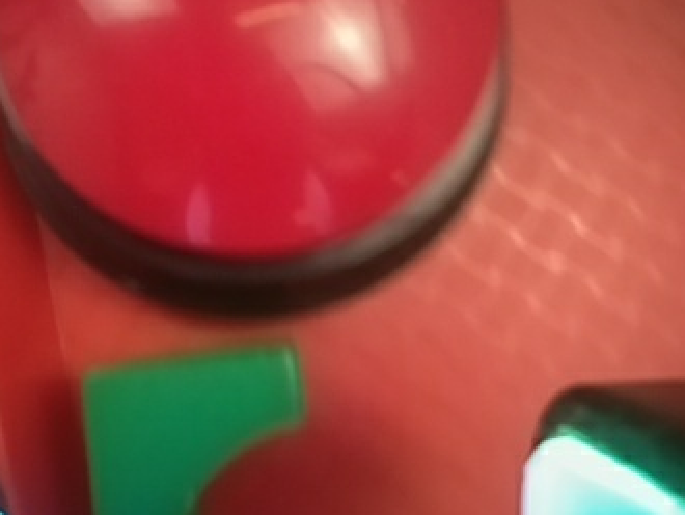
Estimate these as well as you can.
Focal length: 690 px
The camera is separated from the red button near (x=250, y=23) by 3 in.
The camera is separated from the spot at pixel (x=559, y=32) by 5 in.
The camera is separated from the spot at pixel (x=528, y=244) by 5 in.
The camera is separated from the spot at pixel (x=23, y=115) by 3 in.
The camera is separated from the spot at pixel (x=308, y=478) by 4 in.
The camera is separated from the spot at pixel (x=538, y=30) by 5 in.
